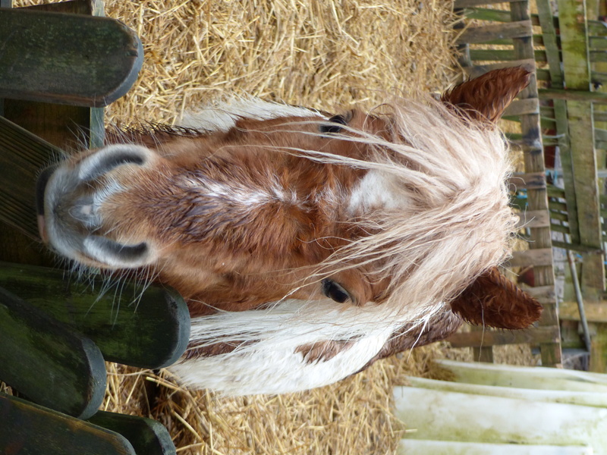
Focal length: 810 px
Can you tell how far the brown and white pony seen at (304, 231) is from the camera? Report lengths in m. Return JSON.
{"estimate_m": 0.799}
